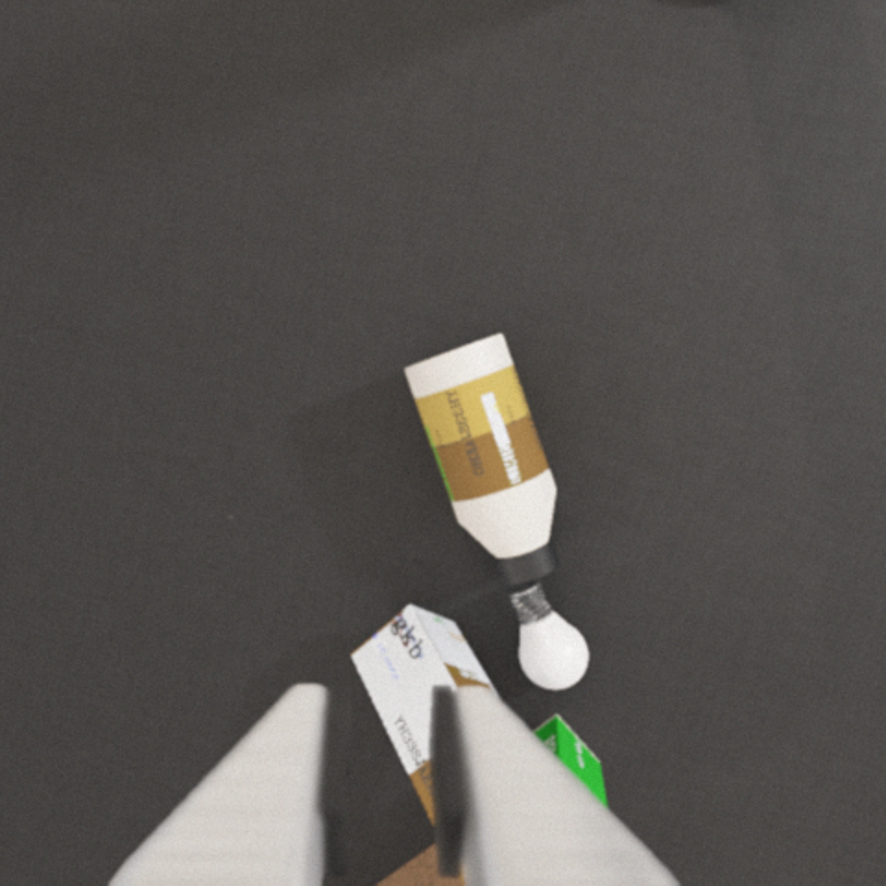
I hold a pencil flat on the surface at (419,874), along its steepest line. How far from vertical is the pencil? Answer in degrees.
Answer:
13 deg
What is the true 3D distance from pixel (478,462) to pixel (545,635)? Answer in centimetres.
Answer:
9.6 cm
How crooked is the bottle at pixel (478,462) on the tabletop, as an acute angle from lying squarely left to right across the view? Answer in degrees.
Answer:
71 deg
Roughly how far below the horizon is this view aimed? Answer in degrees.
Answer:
81 deg
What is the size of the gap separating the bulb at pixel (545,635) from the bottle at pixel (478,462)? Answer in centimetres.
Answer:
0.8 cm
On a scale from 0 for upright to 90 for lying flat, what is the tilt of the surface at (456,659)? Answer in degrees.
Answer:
0 deg
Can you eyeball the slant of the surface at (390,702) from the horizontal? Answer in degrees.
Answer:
38 deg
